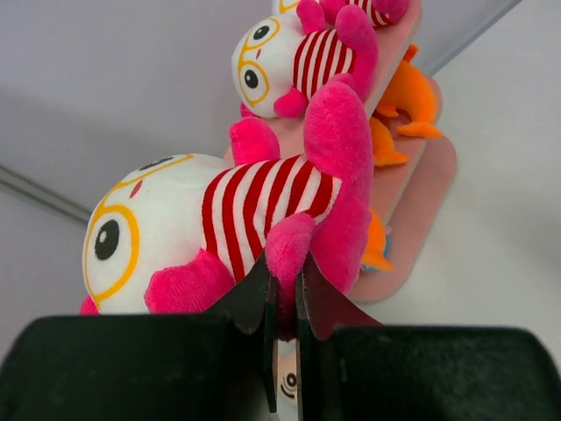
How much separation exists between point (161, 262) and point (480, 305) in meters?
0.559

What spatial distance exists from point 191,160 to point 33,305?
439 mm

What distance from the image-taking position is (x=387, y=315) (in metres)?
0.619

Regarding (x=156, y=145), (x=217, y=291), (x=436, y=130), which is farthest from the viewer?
(x=156, y=145)

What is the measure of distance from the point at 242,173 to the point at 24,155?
0.597 metres

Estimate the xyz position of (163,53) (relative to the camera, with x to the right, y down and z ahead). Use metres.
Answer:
(-0.207, -0.267, 0.579)

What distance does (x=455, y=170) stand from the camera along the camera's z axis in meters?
0.672

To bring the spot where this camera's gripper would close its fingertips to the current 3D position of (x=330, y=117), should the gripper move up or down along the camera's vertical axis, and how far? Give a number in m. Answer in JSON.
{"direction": "up", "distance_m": 0.059}

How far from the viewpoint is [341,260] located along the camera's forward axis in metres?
0.154

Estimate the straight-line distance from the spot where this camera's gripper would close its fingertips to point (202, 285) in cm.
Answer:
3.9

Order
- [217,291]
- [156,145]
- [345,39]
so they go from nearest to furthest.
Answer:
[217,291], [345,39], [156,145]

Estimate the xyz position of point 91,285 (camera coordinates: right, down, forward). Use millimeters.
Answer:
(-100, 38, 176)

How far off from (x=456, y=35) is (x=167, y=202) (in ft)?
2.997

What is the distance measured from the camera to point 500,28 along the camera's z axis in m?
0.803

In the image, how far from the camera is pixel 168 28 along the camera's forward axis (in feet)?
1.835

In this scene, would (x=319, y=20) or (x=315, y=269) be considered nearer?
(x=315, y=269)

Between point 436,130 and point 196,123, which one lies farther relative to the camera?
point 196,123

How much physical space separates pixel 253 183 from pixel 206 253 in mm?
39

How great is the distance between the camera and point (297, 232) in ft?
0.396

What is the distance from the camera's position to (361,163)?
6.06 inches

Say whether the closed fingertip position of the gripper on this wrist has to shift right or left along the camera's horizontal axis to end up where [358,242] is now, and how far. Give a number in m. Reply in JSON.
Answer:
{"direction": "right", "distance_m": 0.033}

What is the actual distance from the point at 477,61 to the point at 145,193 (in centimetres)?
87.0

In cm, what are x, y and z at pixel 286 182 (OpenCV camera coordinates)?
(0.1, -1.3, 15.6)

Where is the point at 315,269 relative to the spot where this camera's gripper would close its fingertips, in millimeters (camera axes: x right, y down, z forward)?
(9, 0, -37)

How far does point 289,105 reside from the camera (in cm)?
39.5

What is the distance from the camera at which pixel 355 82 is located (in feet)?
1.195
